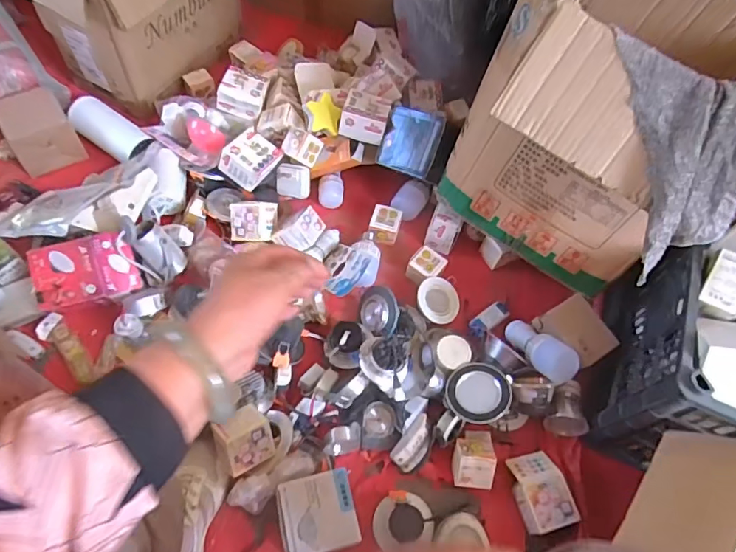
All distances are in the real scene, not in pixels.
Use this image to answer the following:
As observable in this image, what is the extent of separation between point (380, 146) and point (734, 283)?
598 millimetres

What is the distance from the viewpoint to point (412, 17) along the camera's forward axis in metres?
1.03

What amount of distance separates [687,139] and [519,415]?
48.0cm

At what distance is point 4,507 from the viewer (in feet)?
0.77

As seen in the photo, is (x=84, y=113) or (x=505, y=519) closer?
(x=505, y=519)

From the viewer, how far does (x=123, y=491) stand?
0.883 ft

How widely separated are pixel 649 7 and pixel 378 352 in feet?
2.73

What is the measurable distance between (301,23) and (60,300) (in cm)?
90.2

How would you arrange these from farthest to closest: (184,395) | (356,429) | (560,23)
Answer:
(356,429)
(560,23)
(184,395)

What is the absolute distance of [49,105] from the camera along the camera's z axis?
37.49 inches

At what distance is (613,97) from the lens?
594 mm

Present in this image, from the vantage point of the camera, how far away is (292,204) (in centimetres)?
101.3

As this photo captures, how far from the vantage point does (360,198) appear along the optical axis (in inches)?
41.36

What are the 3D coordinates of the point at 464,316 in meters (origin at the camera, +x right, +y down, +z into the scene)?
(0.178, 0.075, 0.928)

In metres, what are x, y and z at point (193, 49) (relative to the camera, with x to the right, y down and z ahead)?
(-0.381, -0.496, 1.102)

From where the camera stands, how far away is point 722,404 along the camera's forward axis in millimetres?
586

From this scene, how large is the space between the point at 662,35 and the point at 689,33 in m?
0.04

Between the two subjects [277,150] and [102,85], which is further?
[102,85]

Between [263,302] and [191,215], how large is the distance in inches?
25.68

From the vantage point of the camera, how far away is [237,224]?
0.91 m

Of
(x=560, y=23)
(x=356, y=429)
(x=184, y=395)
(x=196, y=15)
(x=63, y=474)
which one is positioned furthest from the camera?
(x=196, y=15)

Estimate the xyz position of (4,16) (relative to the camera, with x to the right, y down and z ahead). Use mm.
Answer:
(-716, -510, 991)
